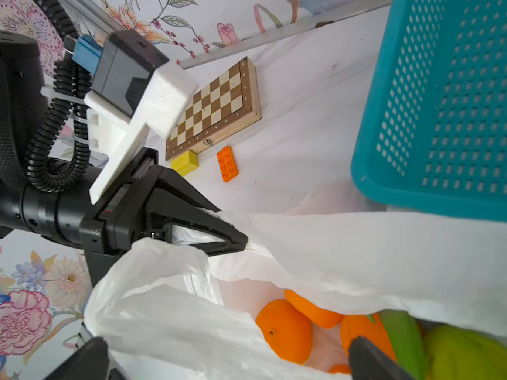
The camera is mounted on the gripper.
If a photographer sorted just the orange block at (228, 163) and the green fruit at (470, 364) into near and far layers, would the orange block at (228, 163) go in the background or the foreground? -> The background
With x increasing rightward in the image, would sorting the list [the orange block at (228, 163), the green fruit at (470, 364)] by descending x leave it unchanged? -> No
Moving the teal basket at (475, 115) away from the photo's centre by pulling: which side is the puller on, right or left? -> Right
Which direction, left or right, would the green fruit at (470, 364) need to go to end up on the other side of the orange block at (228, 163) as seen by the camera? -> Left
